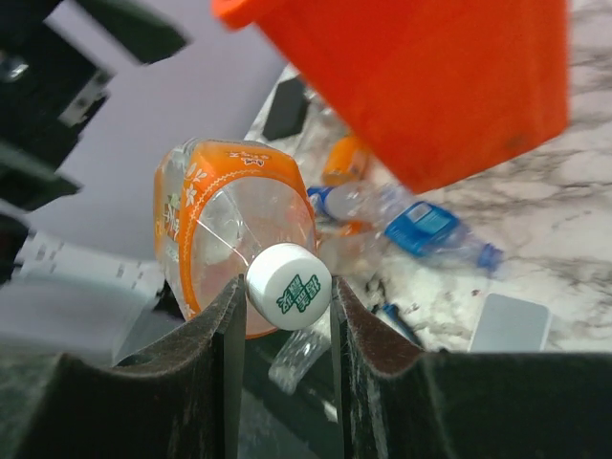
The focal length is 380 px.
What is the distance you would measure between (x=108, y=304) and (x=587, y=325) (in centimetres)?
89.5

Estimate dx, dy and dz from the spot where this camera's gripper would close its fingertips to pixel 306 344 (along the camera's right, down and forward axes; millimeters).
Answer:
(2, 135, 368)

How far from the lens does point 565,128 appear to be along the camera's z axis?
1.574 feet

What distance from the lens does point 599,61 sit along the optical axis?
19.49 inches

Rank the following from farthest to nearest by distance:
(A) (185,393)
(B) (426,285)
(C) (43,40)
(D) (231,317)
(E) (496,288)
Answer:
(B) (426,285), (E) (496,288), (C) (43,40), (D) (231,317), (A) (185,393)

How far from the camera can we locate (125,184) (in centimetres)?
81.5

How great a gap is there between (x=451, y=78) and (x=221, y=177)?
0.32 metres

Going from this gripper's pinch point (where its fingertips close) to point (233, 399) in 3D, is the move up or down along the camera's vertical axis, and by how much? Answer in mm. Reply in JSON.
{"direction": "down", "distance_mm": 28}

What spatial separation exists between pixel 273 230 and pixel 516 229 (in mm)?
409

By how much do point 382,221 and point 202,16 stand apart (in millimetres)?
656

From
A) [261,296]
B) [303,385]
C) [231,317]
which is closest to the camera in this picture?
[231,317]

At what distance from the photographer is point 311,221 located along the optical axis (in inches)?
7.42

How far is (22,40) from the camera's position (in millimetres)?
209

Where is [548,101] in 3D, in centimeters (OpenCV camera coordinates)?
(27.9, -15.2, 43.2)

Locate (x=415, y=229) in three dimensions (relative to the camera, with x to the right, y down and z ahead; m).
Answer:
(0.145, -0.003, 0.511)

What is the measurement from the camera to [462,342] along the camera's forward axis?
1.478 ft

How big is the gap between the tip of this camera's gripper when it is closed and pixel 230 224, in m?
0.04

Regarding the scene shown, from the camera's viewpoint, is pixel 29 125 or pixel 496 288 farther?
pixel 496 288

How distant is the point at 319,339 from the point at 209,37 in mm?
731

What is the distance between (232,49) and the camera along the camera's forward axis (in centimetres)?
90.8

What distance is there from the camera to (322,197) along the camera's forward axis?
56.8 cm

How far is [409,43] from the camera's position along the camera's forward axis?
345 millimetres

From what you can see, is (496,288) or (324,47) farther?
(496,288)

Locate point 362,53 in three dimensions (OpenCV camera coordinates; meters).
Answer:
(0.051, -0.168, 0.350)

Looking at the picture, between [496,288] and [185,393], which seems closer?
[185,393]

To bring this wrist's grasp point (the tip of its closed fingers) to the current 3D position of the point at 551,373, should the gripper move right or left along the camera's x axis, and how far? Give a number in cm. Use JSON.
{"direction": "right", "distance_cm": 2.7}

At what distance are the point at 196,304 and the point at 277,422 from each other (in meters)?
0.45
